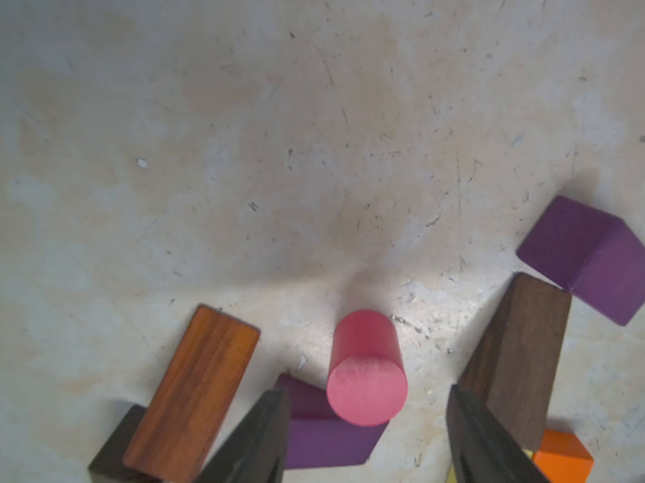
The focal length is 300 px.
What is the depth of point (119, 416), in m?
0.146
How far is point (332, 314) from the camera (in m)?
0.135
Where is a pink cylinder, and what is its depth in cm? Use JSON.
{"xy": [368, 389], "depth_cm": 10.7}
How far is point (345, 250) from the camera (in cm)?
12.8
